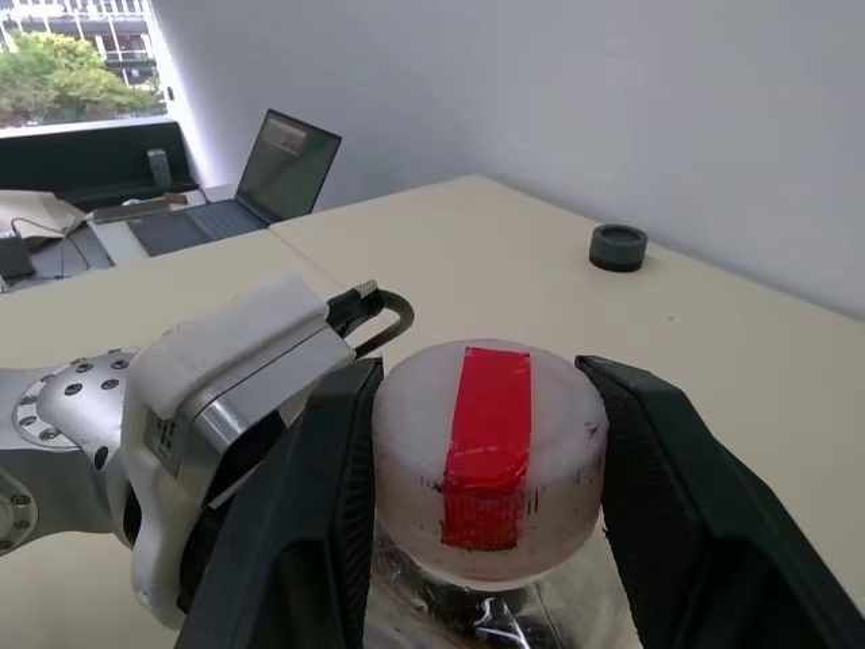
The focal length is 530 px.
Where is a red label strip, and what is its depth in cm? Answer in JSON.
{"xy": [491, 433], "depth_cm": 7.6}
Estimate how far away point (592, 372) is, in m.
0.092
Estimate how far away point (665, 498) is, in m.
0.066
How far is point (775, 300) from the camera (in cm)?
52.7
